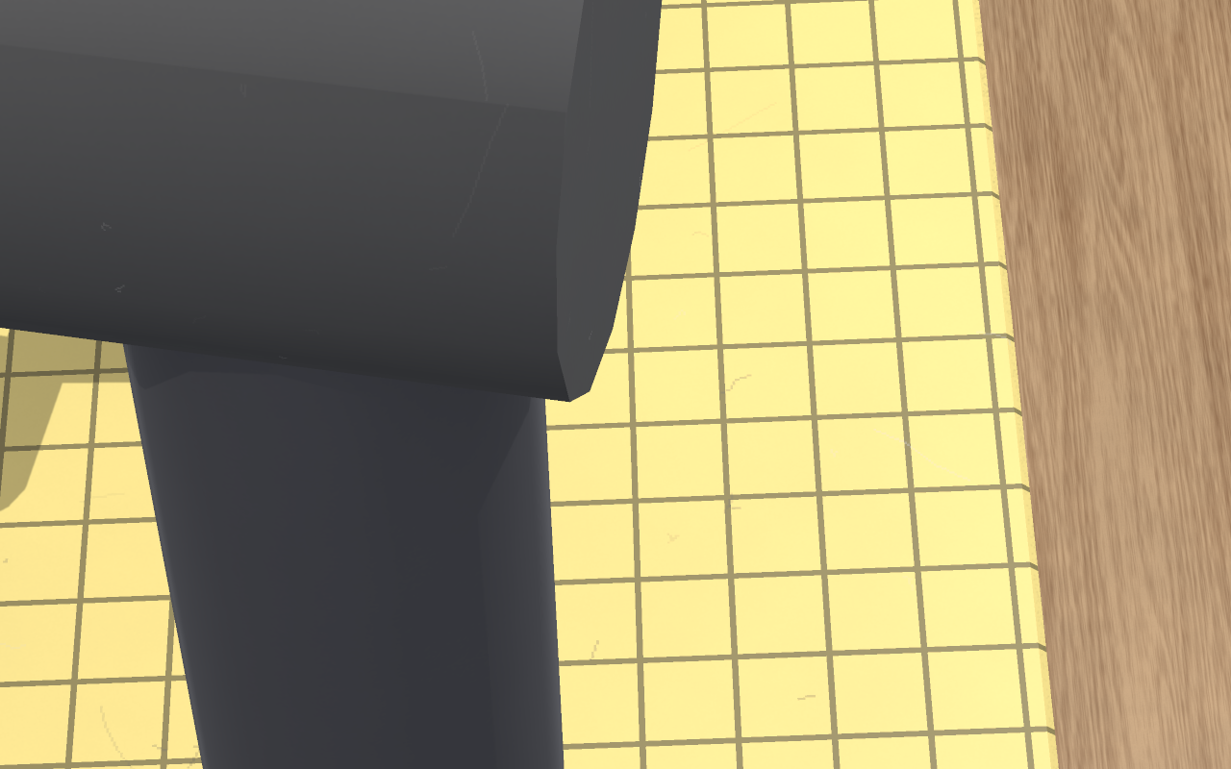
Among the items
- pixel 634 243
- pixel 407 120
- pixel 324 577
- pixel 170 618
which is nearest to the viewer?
pixel 407 120

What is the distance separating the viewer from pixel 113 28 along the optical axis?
0.463 meters

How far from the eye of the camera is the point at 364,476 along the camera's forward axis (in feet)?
1.709

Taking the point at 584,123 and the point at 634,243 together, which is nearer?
the point at 584,123

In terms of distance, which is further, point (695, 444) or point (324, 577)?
point (695, 444)

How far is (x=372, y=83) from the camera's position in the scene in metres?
0.458

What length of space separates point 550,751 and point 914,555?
0.272 meters

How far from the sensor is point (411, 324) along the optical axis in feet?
1.555

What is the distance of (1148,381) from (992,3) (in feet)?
0.897

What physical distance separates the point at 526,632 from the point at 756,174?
377 millimetres

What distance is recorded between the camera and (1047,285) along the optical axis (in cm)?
194.6

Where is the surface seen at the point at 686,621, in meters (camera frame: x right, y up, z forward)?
(0.017, -0.057, 0.863)

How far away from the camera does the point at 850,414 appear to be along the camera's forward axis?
2.935 feet

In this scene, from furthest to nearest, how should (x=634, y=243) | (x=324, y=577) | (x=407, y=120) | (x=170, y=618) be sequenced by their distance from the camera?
(x=634, y=243) → (x=170, y=618) → (x=324, y=577) → (x=407, y=120)

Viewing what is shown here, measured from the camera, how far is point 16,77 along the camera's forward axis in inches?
18.31

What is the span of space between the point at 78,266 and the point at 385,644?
100 mm

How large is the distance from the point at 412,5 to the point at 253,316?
0.163 ft

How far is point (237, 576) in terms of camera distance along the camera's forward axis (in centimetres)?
54.4

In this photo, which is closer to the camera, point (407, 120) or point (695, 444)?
point (407, 120)

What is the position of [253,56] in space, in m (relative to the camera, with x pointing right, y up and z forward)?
(-0.046, 0.042, 0.460)

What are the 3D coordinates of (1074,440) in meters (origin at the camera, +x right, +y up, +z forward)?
(0.242, -0.030, 1.888)

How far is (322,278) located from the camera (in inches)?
18.54
